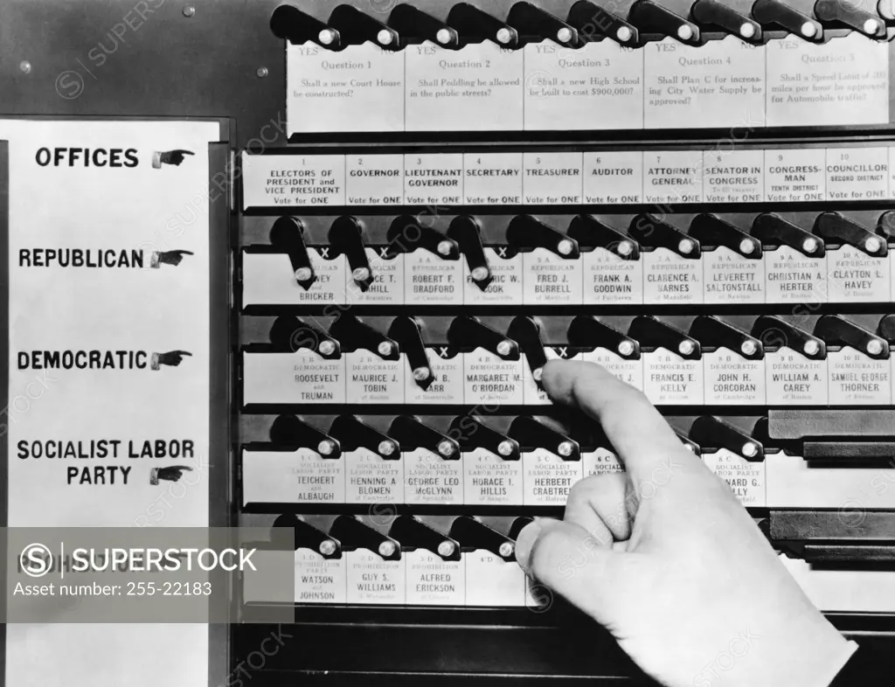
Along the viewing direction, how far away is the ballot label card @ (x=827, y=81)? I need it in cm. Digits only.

56.8

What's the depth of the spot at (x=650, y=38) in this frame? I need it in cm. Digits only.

57.1

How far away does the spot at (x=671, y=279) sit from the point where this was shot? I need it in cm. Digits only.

57.4

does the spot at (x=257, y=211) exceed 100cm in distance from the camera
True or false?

false

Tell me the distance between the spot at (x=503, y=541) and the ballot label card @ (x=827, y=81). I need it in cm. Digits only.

27.0

